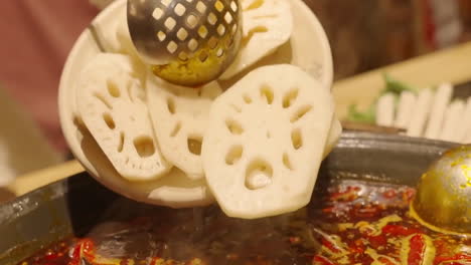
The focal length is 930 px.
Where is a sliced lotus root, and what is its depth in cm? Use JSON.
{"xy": [267, 142], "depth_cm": 48.2}
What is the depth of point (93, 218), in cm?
58.1
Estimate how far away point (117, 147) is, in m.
0.518
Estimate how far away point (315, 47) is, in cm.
55.5
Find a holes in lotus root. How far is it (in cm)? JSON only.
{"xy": [259, 175], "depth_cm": 47.8}
